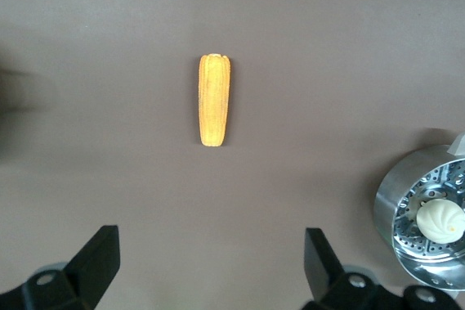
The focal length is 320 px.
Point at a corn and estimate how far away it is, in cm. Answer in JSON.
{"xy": [214, 65], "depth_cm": 50.3}
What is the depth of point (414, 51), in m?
0.535
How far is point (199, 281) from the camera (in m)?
0.631
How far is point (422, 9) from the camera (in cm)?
52.2
